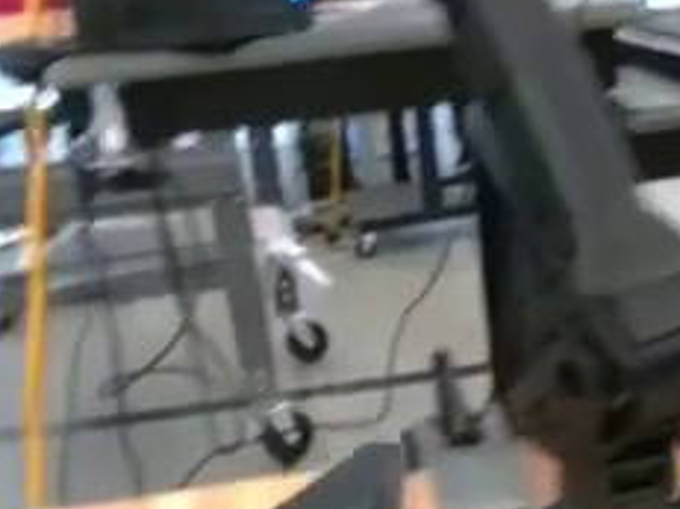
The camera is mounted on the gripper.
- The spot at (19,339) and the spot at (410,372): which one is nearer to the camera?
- The spot at (410,372)
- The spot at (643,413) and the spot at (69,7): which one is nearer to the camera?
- The spot at (643,413)
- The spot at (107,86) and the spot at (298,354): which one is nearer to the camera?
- The spot at (107,86)
